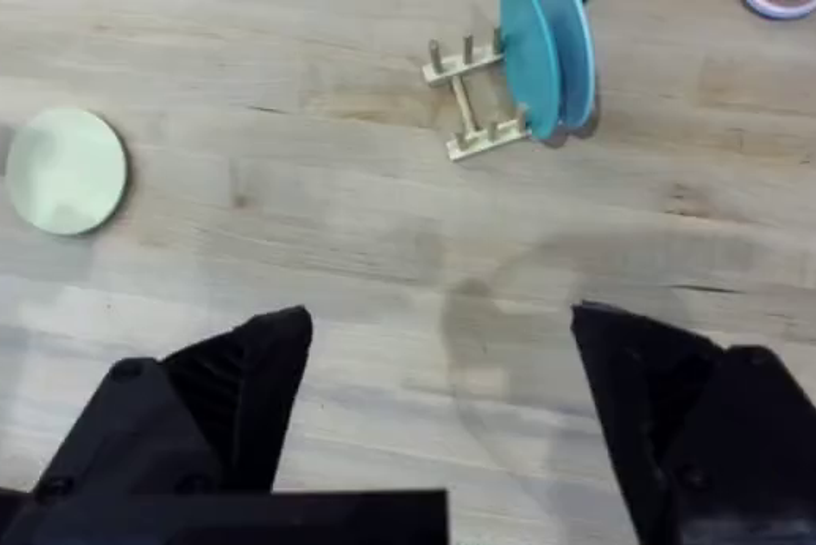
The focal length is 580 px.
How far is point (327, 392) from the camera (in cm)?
50.8
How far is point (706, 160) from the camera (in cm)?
47.8
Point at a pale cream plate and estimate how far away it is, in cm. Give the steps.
Location: (68, 157)
Opposite edges: (66, 109), (66, 234)
Size in pixels = 234 - 109 = 125 px
Actual size: about 11.4 cm
Depth = focal length * actual size / size in pixels = 580 * 11.4 / 125 = 52.9 cm
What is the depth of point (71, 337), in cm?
53.0
